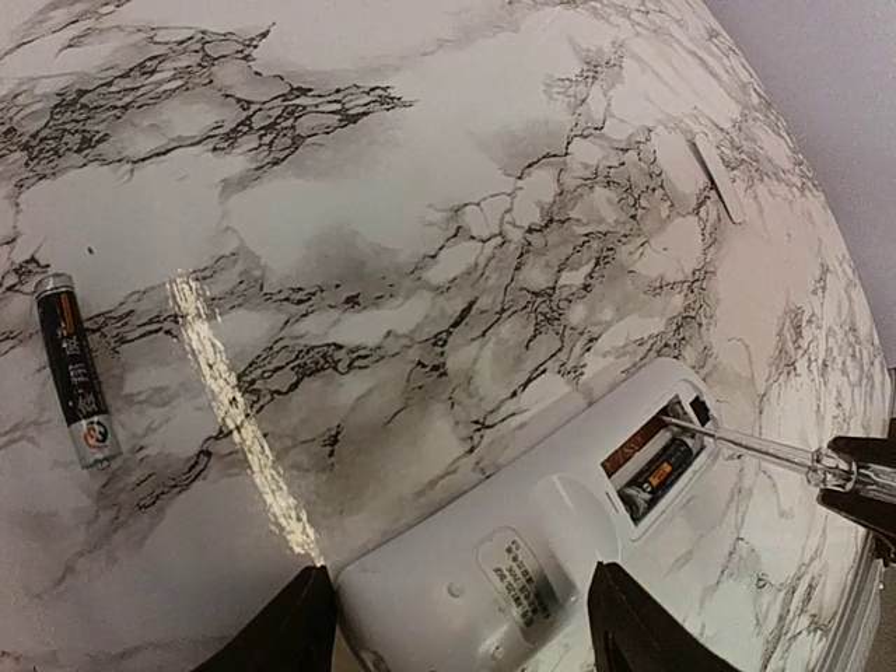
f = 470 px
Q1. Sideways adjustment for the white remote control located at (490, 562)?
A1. Right 0.6 cm.

